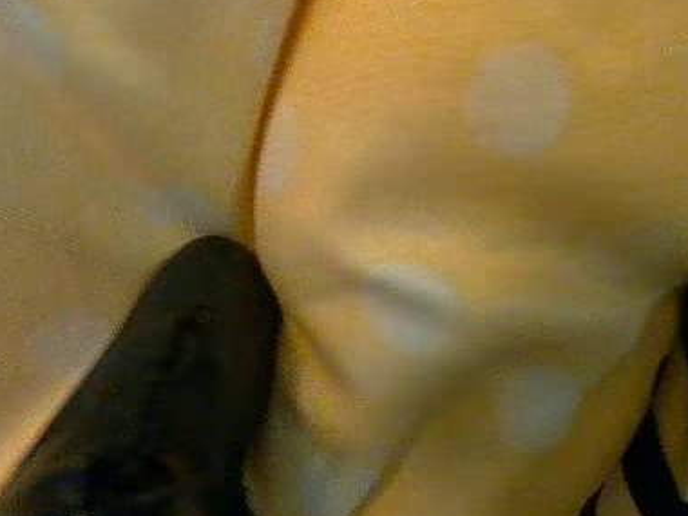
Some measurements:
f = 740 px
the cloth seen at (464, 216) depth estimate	7.7 centimetres
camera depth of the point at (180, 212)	9.3 centimetres
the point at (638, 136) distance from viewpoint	7.2 centimetres
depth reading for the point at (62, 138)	8.8 centimetres
